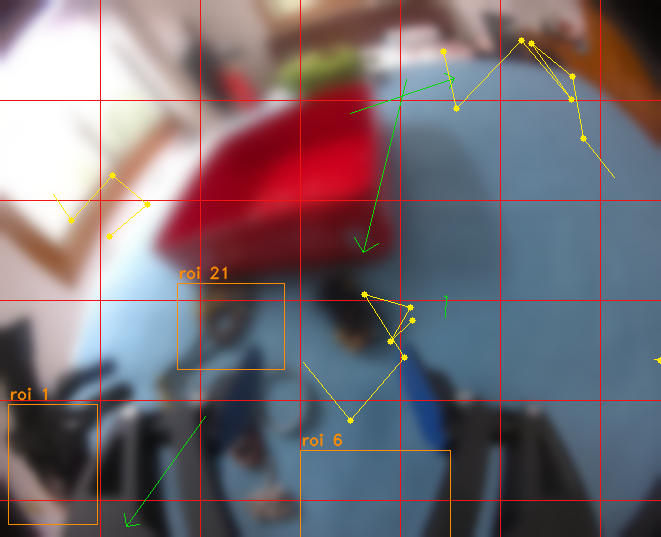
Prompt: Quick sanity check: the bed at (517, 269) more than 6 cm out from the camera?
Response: yes

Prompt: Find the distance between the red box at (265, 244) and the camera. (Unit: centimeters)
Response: 20 cm

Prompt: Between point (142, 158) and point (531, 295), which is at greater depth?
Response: point (142, 158)

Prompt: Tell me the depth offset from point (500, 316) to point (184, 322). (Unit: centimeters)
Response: 11 cm

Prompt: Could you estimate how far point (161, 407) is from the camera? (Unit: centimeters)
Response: 21 cm

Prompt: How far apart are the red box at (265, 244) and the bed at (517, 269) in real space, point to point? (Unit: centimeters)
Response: 19 cm

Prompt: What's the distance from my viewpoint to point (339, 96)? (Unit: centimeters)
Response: 27 cm

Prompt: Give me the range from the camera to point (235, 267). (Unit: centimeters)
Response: 23 cm

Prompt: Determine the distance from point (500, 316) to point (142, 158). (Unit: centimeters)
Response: 196 cm

